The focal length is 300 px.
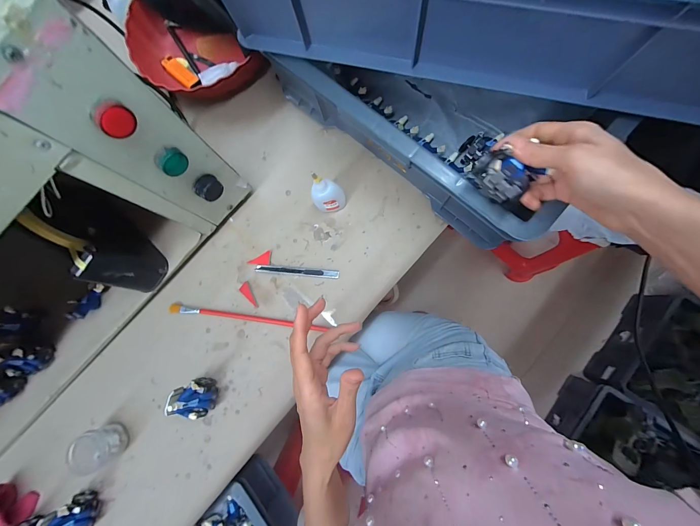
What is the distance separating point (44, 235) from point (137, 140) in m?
0.192

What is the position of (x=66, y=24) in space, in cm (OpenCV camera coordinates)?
(-18.5, -15.5, 19.2)

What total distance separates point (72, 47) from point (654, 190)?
41.4 centimetres

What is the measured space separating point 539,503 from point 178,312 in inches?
18.68

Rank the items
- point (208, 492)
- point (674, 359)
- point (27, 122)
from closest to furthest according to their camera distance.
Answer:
point (27, 122), point (208, 492), point (674, 359)

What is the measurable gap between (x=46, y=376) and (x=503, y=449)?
0.649 metres

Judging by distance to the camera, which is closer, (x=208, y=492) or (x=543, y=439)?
(x=543, y=439)

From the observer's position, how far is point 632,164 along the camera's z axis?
214 millimetres

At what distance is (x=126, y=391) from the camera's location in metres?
0.472

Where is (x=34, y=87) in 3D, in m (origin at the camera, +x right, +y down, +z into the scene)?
(-0.213, -0.118, 0.199)

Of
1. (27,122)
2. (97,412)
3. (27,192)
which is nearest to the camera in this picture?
(27,122)

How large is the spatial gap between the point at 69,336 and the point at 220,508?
457 millimetres

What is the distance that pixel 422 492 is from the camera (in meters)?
0.241

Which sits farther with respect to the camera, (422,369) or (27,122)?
(422,369)

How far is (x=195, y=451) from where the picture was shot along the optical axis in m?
0.442

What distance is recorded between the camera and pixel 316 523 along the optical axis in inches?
12.07

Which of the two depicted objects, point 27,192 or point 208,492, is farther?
point 208,492

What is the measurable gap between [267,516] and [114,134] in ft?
2.182

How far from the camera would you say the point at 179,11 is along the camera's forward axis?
0.462 meters

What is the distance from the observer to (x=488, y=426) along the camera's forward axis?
242 millimetres

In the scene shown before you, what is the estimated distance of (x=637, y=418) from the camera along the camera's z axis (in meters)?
0.822

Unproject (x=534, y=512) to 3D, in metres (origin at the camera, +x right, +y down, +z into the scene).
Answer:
(0.108, 0.145, 0.172)

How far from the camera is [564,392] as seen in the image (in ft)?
3.407
